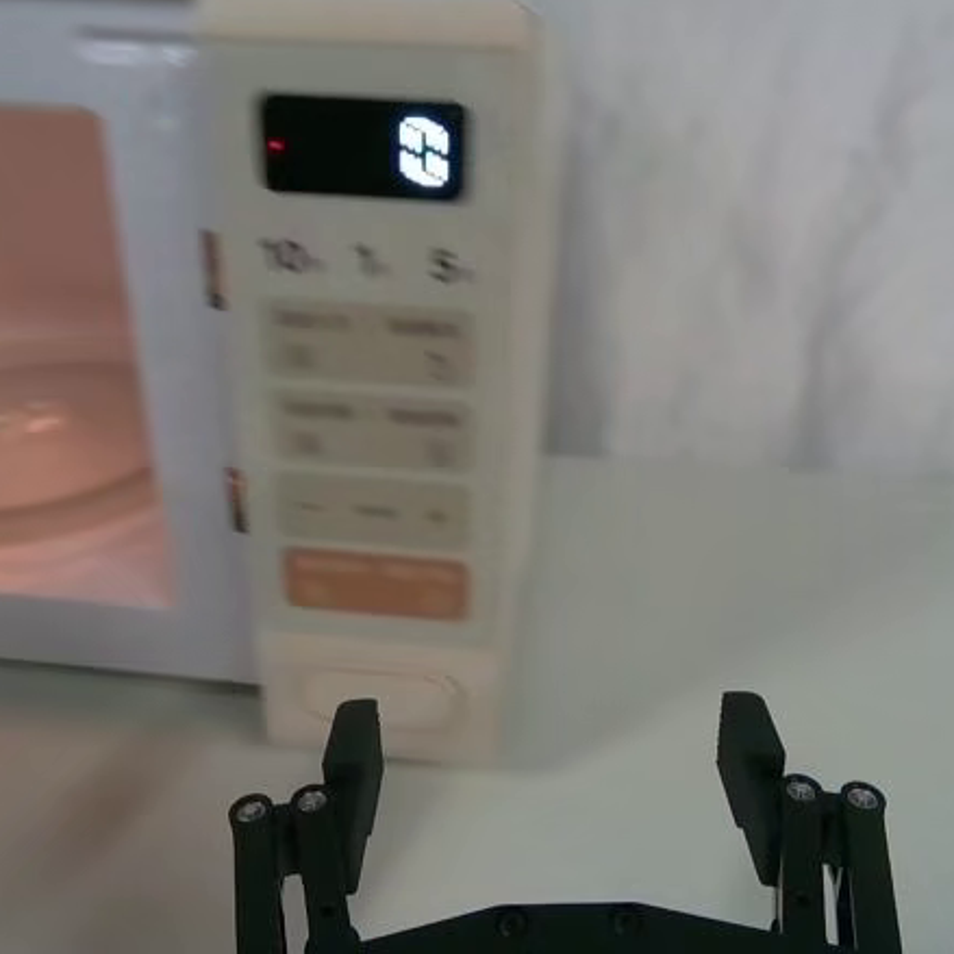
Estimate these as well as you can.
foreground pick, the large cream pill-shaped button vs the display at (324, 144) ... The display.
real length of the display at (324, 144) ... 5.1 cm.
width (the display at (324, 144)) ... 2.3 cm.
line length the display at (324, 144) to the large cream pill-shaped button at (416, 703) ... 17.9 cm.
